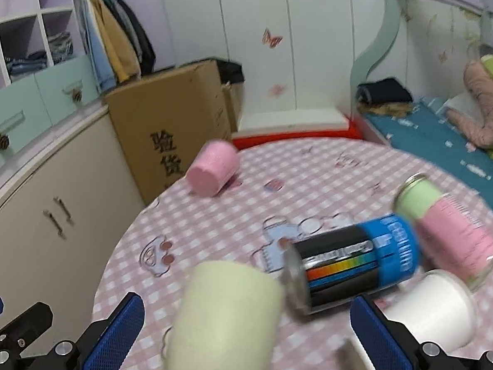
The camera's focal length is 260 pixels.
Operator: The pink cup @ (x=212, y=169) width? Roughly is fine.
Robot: About 6 centimetres.
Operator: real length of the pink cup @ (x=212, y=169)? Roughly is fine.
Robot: About 9 centimetres.
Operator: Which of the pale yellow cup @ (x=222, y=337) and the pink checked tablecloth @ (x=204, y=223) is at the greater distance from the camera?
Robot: The pink checked tablecloth.
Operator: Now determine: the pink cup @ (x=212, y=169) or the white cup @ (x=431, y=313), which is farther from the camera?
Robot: The pink cup.
